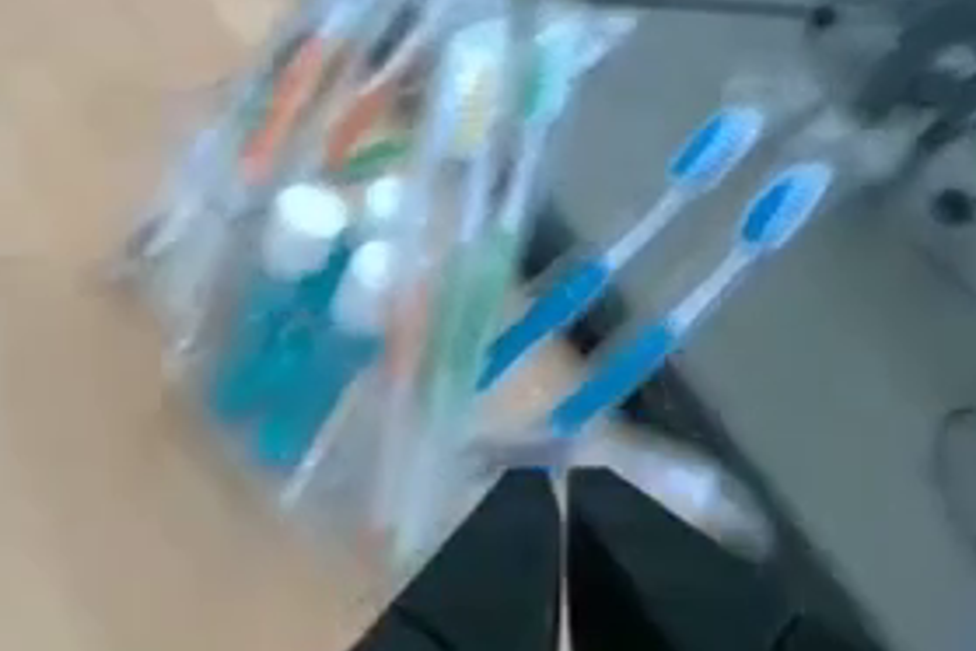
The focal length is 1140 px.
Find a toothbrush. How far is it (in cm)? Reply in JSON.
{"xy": [725, 138], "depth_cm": 33.6}
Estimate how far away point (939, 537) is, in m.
1.977
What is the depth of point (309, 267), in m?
0.352
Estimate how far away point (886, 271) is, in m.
2.549
